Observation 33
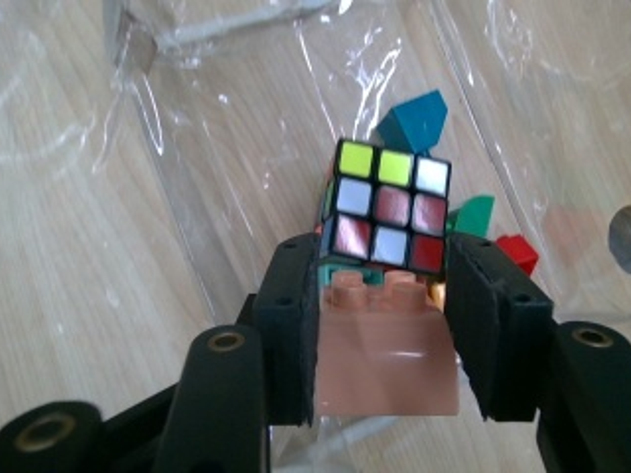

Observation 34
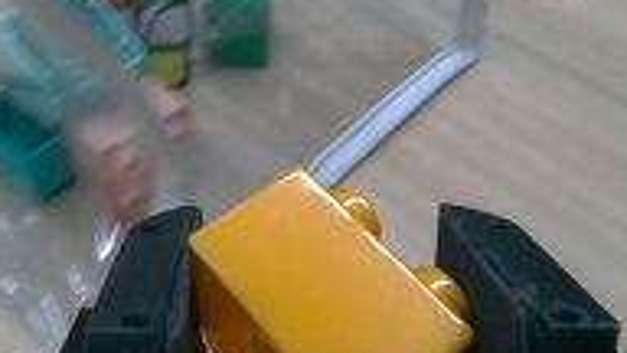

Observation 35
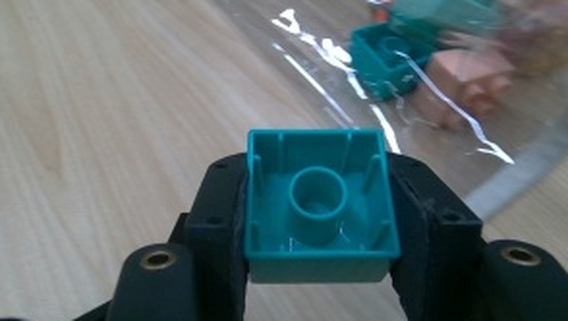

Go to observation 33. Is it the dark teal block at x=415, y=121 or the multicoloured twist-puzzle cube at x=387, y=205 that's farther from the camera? Of the dark teal block at x=415, y=121 and the multicoloured twist-puzzle cube at x=387, y=205, the one with the larger depth is the dark teal block.
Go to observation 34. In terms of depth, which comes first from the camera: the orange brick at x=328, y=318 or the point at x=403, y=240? Between the point at x=403, y=240 and the orange brick at x=328, y=318, the nearer to the camera turns out to be the orange brick at x=328, y=318.
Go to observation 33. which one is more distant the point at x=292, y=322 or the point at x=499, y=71 Of the point at x=292, y=322 and the point at x=499, y=71, the one sitting further away is the point at x=499, y=71.
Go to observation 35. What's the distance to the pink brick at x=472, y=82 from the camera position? In camera coordinates, the pink brick at x=472, y=82 has a depth of 179 mm.
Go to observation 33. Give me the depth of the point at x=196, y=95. Along the camera's viewing axis, the point at x=196, y=95 is 247 mm out.
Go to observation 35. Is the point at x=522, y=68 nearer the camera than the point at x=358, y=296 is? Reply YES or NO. NO.
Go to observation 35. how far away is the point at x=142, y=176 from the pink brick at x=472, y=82 The 3D distance between the pink brick at x=472, y=82 and the point at x=142, y=176 comes to 146 mm.
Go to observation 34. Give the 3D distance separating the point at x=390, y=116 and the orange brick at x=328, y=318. The estimated distance from the orange brick at x=328, y=318 to the point at x=390, y=116 is 194 mm.
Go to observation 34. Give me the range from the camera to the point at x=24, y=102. From the lens, the point at x=24, y=102 is about 213 mm away.
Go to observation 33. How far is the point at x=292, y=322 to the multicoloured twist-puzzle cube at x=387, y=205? A straight line from the point at x=292, y=322 to the multicoloured twist-puzzle cube at x=387, y=205 would be 132 mm long.
